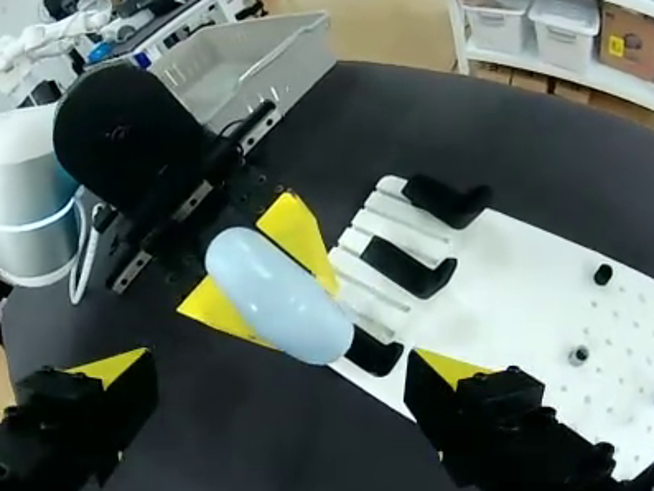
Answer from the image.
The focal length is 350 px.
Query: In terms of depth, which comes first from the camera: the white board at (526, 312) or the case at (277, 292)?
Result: The case is the nearer one.
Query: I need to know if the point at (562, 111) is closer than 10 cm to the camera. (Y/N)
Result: N.
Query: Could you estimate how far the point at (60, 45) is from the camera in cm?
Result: Maybe 141.8 cm.
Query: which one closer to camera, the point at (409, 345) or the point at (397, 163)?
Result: The point at (409, 345), I think.
